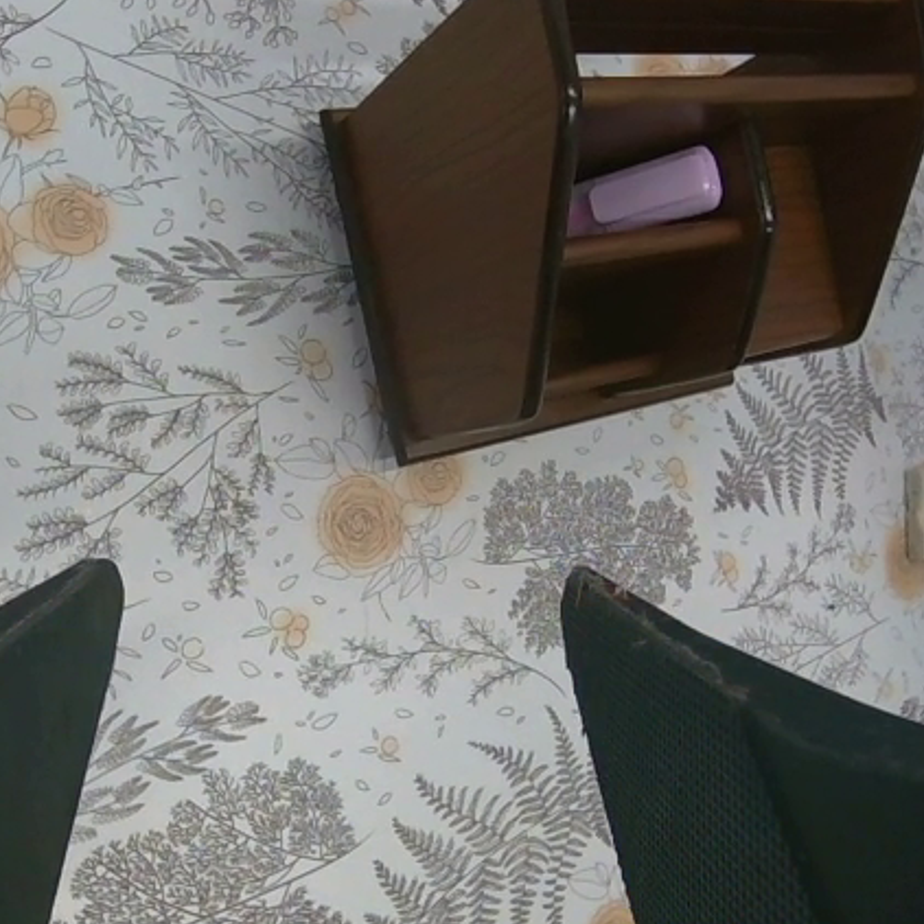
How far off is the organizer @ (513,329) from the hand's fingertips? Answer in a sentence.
The Euclidean distance from the gripper fingertips to the organizer @ (513,329) is 15.2 cm.

